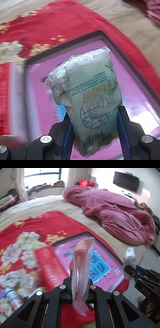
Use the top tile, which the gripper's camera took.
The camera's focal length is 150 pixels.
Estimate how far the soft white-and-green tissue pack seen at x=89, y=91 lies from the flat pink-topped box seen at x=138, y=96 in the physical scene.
19.0cm
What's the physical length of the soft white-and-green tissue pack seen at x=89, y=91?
7.2cm
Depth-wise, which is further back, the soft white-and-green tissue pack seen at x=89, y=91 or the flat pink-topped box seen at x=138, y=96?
the flat pink-topped box
